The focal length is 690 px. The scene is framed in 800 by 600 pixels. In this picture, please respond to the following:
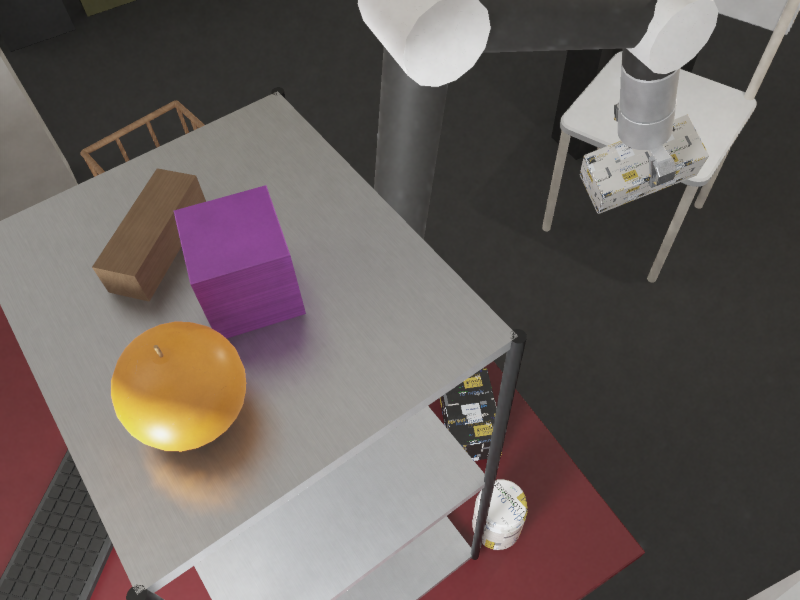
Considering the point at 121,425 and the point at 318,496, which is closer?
the point at 121,425

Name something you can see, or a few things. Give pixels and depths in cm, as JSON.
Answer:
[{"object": "box", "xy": [630, 167], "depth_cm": 103.3}, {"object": "jar", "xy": [503, 515], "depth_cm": 88.2}]

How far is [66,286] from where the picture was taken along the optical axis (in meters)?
0.520

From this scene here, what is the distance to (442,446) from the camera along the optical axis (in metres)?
0.735

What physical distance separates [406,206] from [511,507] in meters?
0.407

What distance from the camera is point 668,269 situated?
7.299 feet

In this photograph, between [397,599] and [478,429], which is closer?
[397,599]

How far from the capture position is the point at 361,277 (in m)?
0.515

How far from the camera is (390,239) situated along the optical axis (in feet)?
1.755

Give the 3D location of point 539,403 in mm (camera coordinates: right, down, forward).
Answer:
(398, 296, 1972)

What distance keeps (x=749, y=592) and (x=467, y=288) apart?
5.180ft

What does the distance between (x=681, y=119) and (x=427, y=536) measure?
716 mm

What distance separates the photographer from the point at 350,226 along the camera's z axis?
1.785 ft

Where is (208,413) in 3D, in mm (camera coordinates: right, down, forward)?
(-111, 66, 399)

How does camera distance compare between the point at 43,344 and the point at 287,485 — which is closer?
the point at 287,485

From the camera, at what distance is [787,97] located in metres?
2.672

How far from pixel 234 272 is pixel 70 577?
0.731 metres

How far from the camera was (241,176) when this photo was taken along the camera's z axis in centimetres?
58.0
